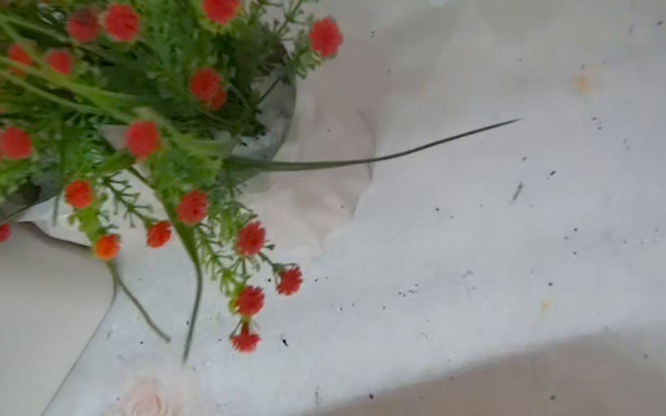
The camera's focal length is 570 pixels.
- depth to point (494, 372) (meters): 0.260
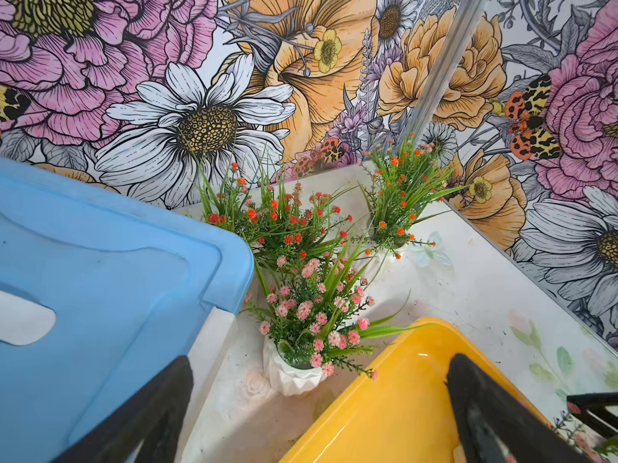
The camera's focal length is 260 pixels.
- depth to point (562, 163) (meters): 0.499
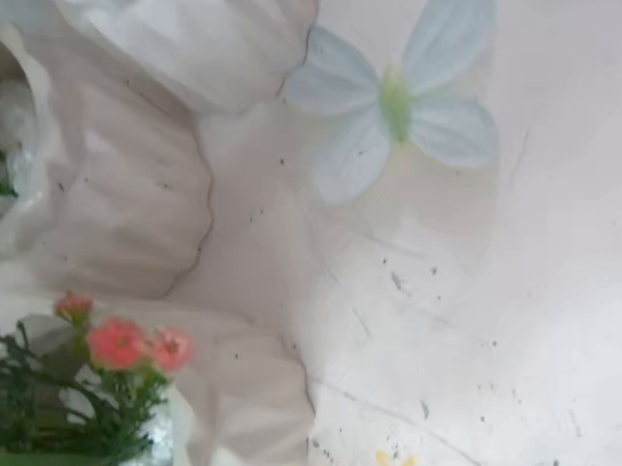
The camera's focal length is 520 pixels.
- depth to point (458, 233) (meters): 0.227
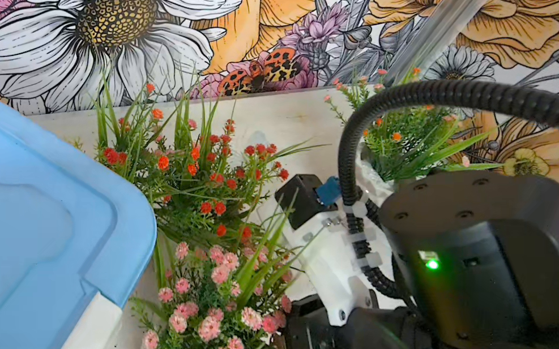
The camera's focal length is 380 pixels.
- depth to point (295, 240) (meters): 0.294
